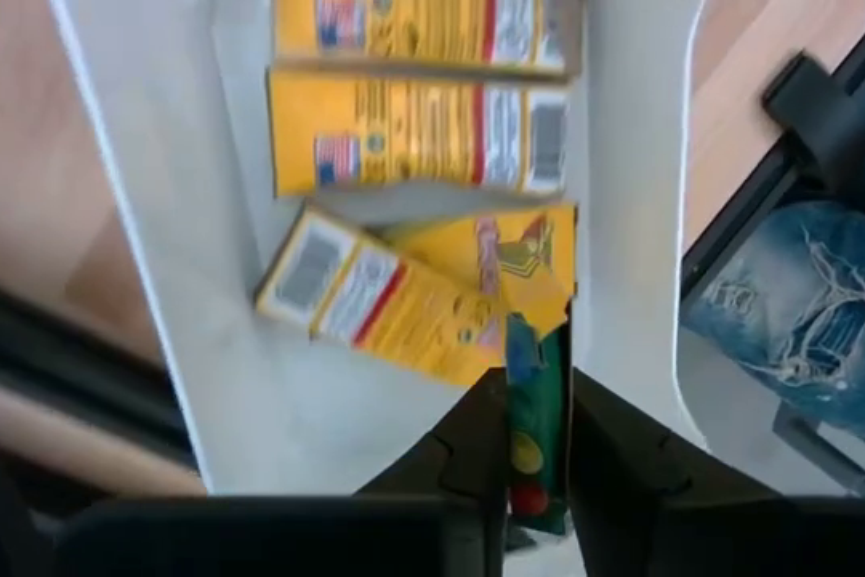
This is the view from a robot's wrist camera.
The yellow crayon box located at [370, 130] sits 9.4cm from the gripper's fingertips.
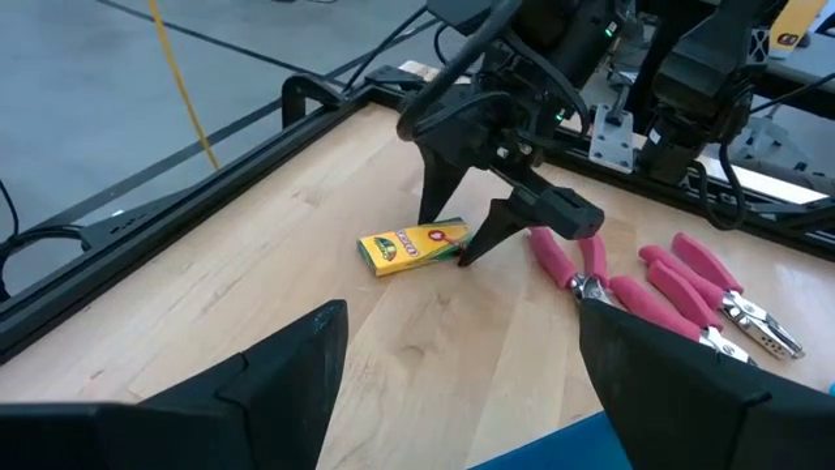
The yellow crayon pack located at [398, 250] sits 22.6cm from the gripper's fingertips.
